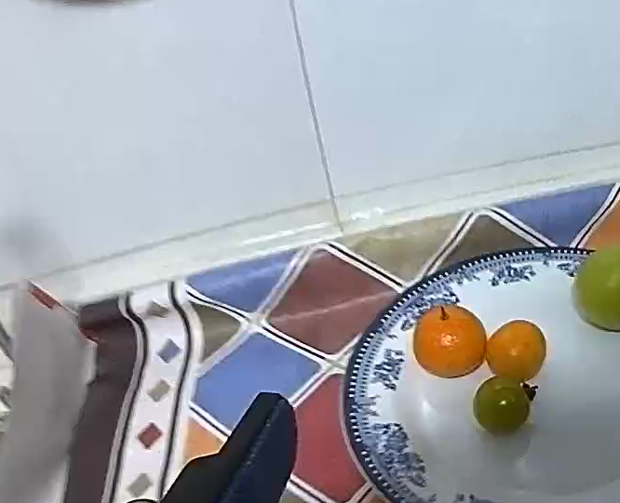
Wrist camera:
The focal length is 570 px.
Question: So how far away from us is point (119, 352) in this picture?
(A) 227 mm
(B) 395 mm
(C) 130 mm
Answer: B

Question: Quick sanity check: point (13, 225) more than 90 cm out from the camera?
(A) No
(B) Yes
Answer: A

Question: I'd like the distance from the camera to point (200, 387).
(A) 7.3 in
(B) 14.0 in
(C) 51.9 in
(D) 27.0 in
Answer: B

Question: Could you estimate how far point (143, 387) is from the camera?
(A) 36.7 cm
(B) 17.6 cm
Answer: A

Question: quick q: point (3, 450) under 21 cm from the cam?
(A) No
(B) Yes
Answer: A

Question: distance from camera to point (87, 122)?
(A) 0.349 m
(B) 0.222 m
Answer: A

